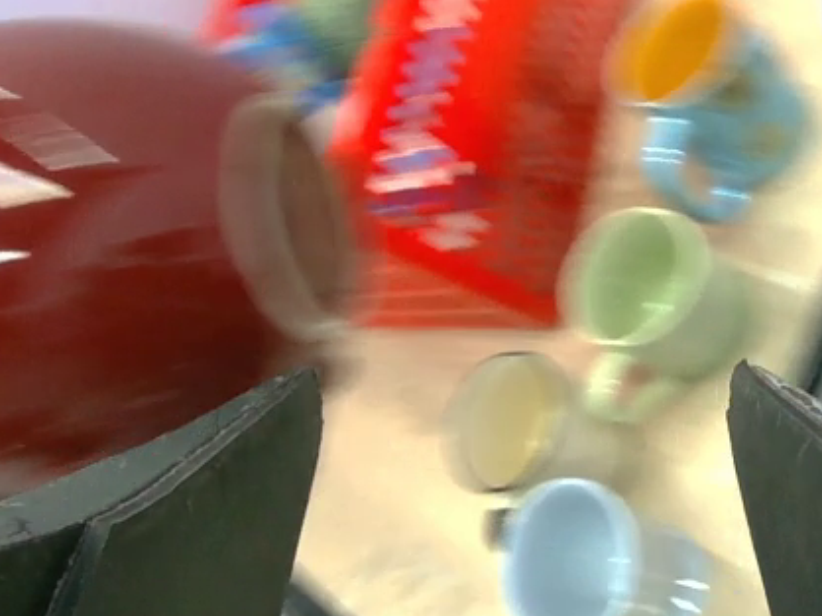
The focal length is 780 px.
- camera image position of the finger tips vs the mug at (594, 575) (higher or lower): Higher.
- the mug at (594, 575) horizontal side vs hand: Right.
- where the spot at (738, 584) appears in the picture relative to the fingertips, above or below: Below.
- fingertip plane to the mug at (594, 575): 8.2 centimetres.
